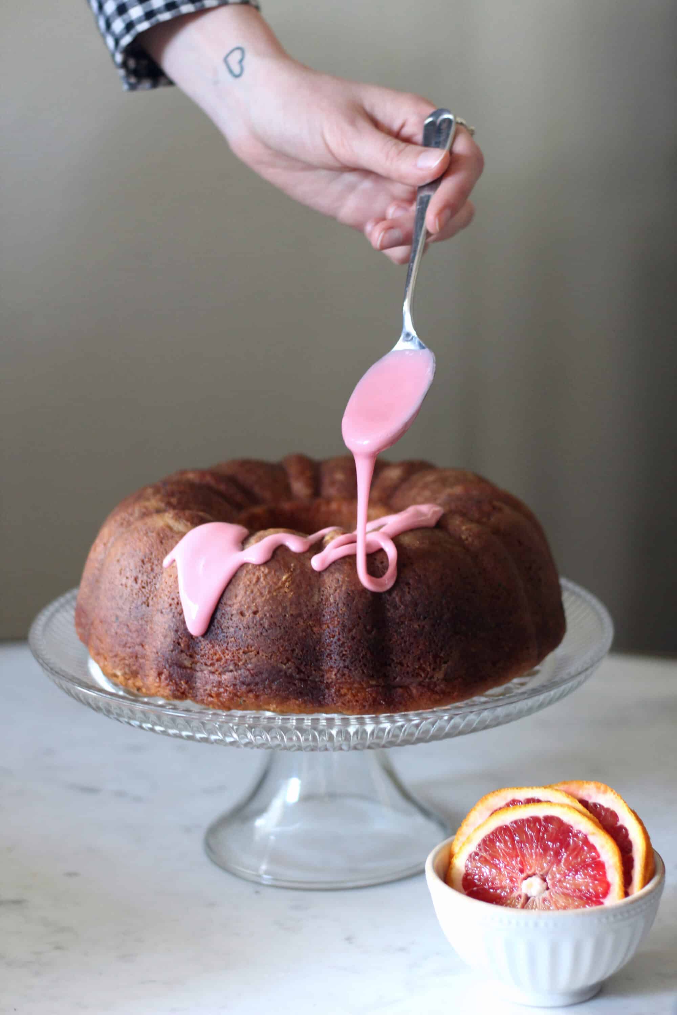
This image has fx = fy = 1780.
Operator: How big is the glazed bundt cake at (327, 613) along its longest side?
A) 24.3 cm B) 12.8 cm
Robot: A
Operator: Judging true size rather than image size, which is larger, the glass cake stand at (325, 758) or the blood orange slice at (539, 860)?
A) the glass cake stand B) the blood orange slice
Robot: A
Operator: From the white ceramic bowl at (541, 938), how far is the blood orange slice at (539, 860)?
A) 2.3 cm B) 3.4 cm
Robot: B
